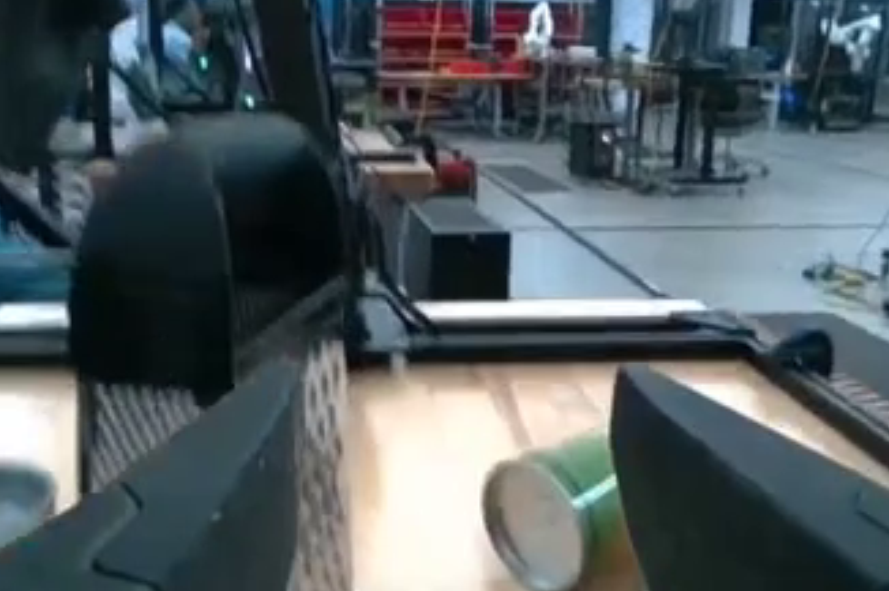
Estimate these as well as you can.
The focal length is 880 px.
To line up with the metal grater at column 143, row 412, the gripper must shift left.
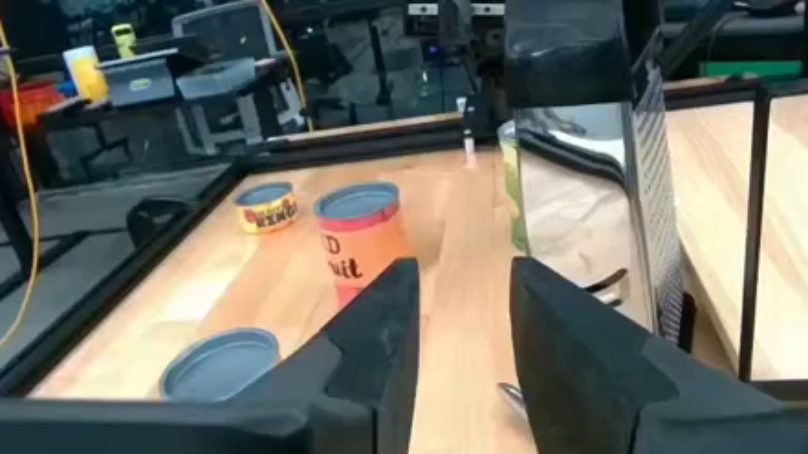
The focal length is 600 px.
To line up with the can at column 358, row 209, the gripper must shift left.
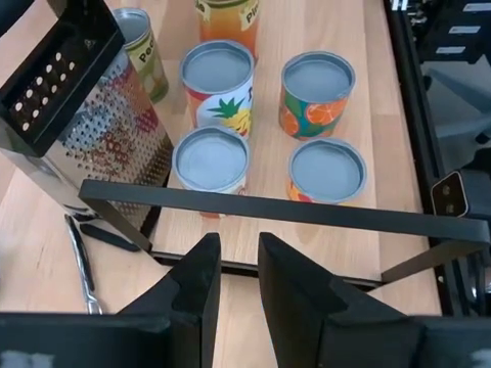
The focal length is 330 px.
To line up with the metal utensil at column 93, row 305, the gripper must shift left.
